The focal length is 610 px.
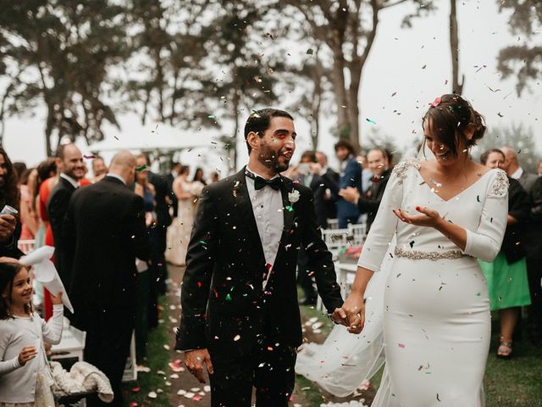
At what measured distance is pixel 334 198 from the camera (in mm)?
9547

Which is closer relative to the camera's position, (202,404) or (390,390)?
(390,390)

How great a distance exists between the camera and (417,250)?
3.05 metres

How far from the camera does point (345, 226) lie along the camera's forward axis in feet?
31.5

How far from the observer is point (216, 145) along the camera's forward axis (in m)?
3.05

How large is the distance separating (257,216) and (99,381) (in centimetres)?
202

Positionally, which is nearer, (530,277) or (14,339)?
(14,339)

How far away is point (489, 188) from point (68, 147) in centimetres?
407

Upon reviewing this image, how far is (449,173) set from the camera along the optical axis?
3.08 metres

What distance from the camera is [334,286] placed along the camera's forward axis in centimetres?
325

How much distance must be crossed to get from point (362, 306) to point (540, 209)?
3.91 m

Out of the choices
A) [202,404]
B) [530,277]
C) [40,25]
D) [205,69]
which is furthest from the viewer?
[205,69]

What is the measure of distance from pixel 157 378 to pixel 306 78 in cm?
3167

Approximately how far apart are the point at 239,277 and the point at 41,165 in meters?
4.41

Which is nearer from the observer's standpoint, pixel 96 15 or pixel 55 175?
pixel 55 175

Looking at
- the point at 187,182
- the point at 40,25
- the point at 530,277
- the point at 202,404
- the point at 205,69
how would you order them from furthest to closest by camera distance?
1. the point at 205,69
2. the point at 40,25
3. the point at 187,182
4. the point at 530,277
5. the point at 202,404

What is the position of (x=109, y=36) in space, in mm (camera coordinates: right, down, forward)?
(-6916, -7133, 26000)

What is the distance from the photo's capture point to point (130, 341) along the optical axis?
17.4 ft

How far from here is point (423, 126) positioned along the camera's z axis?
3.05m

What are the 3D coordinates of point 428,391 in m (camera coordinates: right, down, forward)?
(0.76, 0.91, 2.93)

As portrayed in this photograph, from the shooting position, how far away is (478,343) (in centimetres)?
292

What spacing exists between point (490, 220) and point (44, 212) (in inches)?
185

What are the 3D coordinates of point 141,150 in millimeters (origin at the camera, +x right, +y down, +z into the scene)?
(-3381, -1376, 15773)
